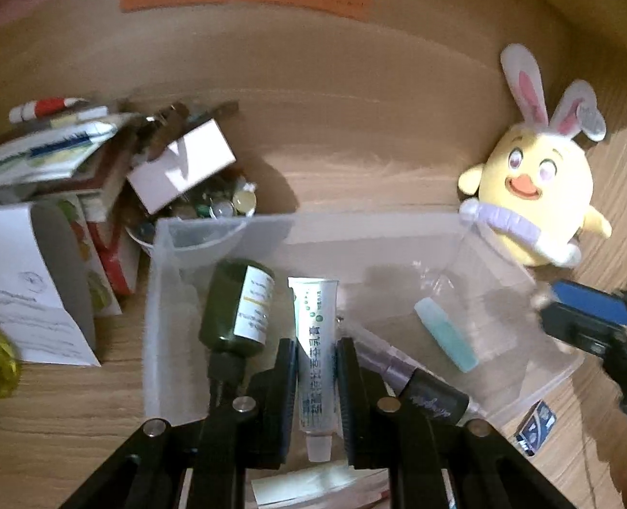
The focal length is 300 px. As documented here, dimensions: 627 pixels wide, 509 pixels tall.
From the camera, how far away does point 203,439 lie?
6.0 cm

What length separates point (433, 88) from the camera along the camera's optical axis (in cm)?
26.8

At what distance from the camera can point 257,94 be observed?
23.0 centimetres

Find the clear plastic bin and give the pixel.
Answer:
(382,255)

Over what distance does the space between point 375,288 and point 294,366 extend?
0.165 meters

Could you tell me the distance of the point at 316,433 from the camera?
10.5 centimetres

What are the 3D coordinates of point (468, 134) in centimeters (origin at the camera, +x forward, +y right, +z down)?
(32.4, 19.9, -15.9)

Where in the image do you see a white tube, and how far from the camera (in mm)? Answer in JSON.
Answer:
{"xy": [316, 328], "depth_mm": 119}

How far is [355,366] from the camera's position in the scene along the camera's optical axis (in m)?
0.096

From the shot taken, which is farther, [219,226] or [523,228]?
[523,228]

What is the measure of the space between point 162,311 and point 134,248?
11.6 cm

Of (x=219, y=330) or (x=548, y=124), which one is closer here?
(x=219, y=330)

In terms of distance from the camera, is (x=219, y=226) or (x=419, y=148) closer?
(x=219, y=226)

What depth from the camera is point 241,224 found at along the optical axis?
18.0cm

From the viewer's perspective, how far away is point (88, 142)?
4.64 inches

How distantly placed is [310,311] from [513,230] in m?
0.261

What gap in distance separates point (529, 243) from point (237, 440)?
1.042 ft

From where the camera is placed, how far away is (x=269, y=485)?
121 mm

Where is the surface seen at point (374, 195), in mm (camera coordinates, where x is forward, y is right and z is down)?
(351, 74, -72)

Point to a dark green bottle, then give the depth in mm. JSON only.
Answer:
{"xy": [241, 307], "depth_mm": 162}
